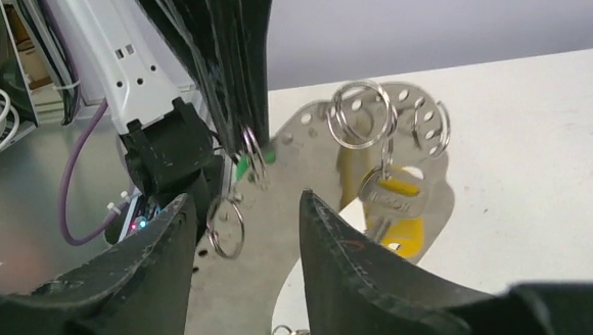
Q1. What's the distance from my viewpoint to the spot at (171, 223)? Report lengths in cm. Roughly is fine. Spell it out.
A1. eleven centimetres

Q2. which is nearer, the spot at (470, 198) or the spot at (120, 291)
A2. the spot at (120, 291)

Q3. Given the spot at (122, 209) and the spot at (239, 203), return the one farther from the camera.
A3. the spot at (122, 209)

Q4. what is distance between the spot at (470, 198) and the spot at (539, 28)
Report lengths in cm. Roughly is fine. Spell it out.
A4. thirty-nine centimetres

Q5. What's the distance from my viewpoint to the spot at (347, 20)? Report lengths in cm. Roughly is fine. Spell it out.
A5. sixty-nine centimetres

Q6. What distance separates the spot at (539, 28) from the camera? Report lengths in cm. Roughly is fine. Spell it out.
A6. seventy-one centimetres

